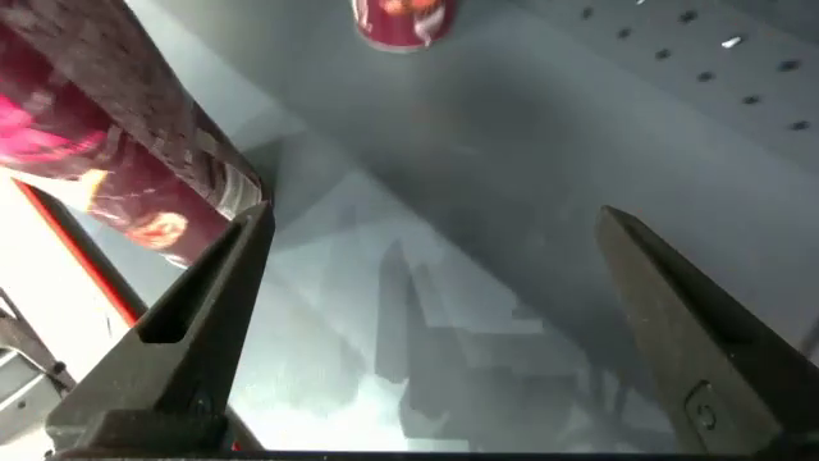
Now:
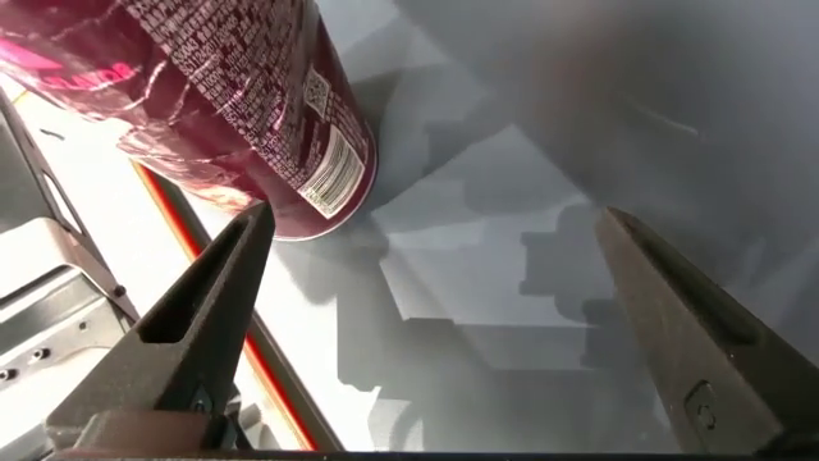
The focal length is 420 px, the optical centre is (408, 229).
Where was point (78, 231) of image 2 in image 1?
[13, 316]
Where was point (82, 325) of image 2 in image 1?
[21, 404]
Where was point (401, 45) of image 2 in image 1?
[277, 118]
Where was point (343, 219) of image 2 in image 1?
hidden
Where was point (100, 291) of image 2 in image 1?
[39, 368]
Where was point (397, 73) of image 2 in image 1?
[275, 139]
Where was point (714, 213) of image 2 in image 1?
[510, 209]
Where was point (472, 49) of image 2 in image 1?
[330, 115]
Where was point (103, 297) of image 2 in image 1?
[41, 374]
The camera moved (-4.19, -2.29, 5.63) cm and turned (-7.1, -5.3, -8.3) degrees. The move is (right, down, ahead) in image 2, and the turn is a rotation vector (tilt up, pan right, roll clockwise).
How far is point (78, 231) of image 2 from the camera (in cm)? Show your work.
Match in image 1: (13, 316)
Lens distortion: small
With the camera's turn undone = (13, 316) rotated by (7.1, 5.3, 8.3) degrees = (80, 208)
Disparity in y = 208 − 231 = -23 px
Pixels from centre = 208 − 229 = -21 px
Depth = (focal length × move down − pixels from centre × move ahead) ÷ disparity = (420 × (-2.29) − (-21) × 5.63) ÷ (-23) = (-961.8 − (-118.23)) ÷ (-23) = -843.57 ÷ (-23) = 36.7 cm
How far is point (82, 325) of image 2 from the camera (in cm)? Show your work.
Match in image 1: (21, 404)
Lens distortion: small
With the camera's turn undone = (21, 404) rotated by (7.1, 5.3, 8.3) degrees = (83, 287)
Disparity in y = 287 − 325 = -38 px
Pixels from centre = 287 − 229 = 58 px
Depth = (focal length × move down − pixels from centre × move ahead) ÷ disparity = (420 × (-2.29) − 58 × 5.63) ÷ (-38) = (-961.8 − 326.54) ÷ (-38) = -1288.34 ÷ (-38) = 33.9 cm
